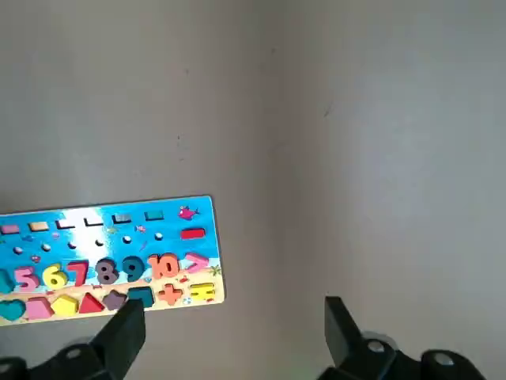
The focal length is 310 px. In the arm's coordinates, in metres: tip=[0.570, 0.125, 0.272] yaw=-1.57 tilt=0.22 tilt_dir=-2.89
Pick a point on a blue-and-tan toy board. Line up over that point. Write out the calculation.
Blue-and-tan toy board: pixel (74, 263)
Going straight down, the gripper lands at: (236, 167)
Gap right in the picture ≈ -0.236 m
Gap up in the picture ≈ -0.135 m
Picture right, in the arm's axes = (cos(yaw), sin(yaw)) = (cos(-1.57), sin(-1.57)) = (0.001, -1.000)
Picture up, in the arm's axes = (-sin(yaw), cos(yaw)) = (1.000, 0.001)
Move = gap right × picture right + gap up × picture up = -0.236 × (0.001, -1.000) + (-0.135) × (1.000, 0.001) = (-0.135, 0.236) m
Target = tip + move = (0.570, 0.125) + (-0.135, 0.236) = (0.435, 0.361) m
Length of the move = √((-0.135)² + 0.236²) = 0.272 m
Lined up already (within 0.02 m)? 0.272 ≥ 0.02, so no
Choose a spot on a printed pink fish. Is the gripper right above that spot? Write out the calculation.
Printed pink fish: pixel (186, 214)
Going straight down, the gripper lands at: (236, 167)
Gap right in the picture ≈ -0.071 m
Gap up in the picture ≈ -0.064 m
Picture right, in the arm's axes = (cos(yaw), sin(yaw)) = (cos(-1.57), sin(-1.57)) = (0.001, -1.000)
Picture up, in the arm's axes = (-sin(yaw), cos(yaw)) = (1.000, 0.001)
Move = gap right × picture right + gap up × picture up = -0.071 × (0.001, -1.000) + (-0.064) × (1.000, 0.001) = (-0.064, 0.071) m
Target = tip + move = (0.570, 0.125) + (-0.064, 0.071) = (0.506, 0.196) m
Length of the move = √((-0.064)² + 0.071²) = 0.096 m
Lined up (within 0.02 m)? 0.096 ≥ 0.02, so no
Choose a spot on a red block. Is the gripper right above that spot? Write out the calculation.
Red block: pixel (192, 233)
Going straight down, the gripper lands at: (236, 167)
Gap right in the picture ≈ -0.065 m
Gap up in the picture ≈ -0.092 m
Picture right, in the arm's axes = (cos(yaw), sin(yaw)) = (cos(-1.57), sin(-1.57)) = (0.001, -1.000)
Picture up, in the arm's axes = (-sin(yaw), cos(yaw)) = (1.000, 0.001)
Move = gap right × picture right + gap up × picture up = -0.065 × (0.001, -1.000) + (-0.092) × (1.000, 0.001) = (-0.092, 0.065) m
Target = tip + move = (0.570, 0.125) + (-0.092, 0.065) = (0.478, 0.190) m
Length of the move = √((-0.092)² + 0.065²) = 0.113 m
Lined up (within 0.02 m)? 0.113 ≥ 0.02, so no
